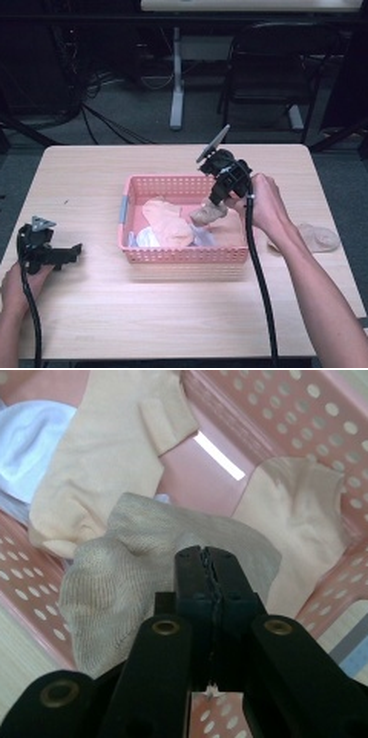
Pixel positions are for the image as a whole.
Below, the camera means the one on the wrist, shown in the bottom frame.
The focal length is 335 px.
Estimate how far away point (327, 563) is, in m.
0.248
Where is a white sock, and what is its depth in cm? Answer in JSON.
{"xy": [23, 442], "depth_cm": 24.1}
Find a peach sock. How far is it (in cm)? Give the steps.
Pixel: (111, 455)
Endpoints: (63, 438), (158, 481)
Size in pixels = sqrt((158 - 63)^2 + (481 - 438)^2) = 104 px
Actual size: about 7.9 cm
Distance = focal length * actual size / size in pixels = 335 * 7.9 / 104 = 25.4 cm
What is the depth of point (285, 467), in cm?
25.2
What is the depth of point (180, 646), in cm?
6.6
